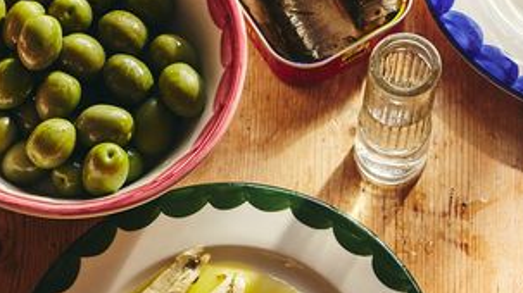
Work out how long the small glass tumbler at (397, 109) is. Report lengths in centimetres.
8.2 centimetres
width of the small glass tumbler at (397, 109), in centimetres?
3.8 centimetres
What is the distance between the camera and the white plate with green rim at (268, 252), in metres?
1.117 metres
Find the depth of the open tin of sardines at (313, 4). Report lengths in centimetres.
114.1 centimetres
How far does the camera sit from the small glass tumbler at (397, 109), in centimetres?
111.0 centimetres
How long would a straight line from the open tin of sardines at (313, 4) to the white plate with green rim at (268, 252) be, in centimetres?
14.1 centimetres
